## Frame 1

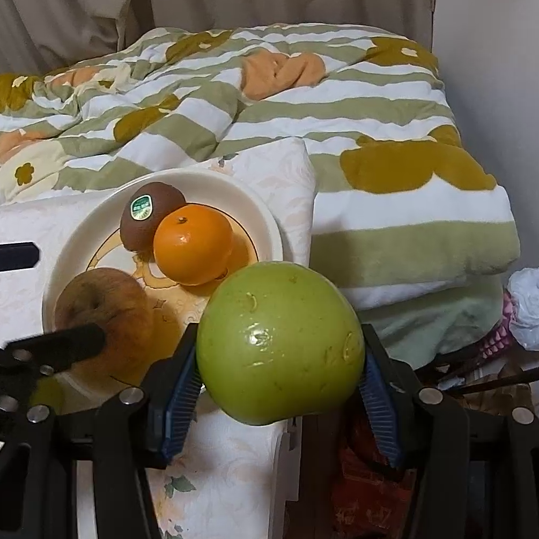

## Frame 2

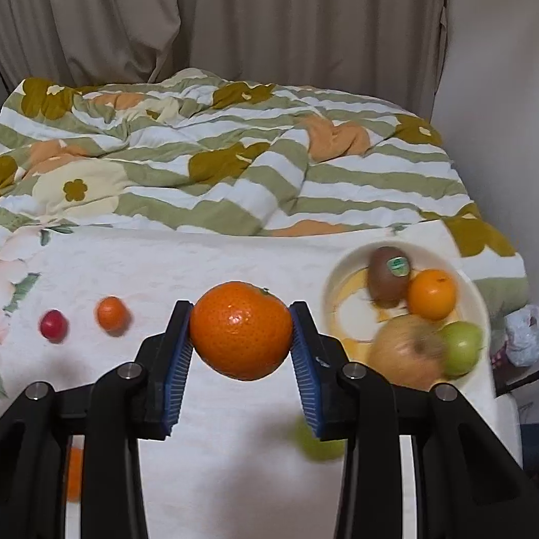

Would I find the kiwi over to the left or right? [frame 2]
right

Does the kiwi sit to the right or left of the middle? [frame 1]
left

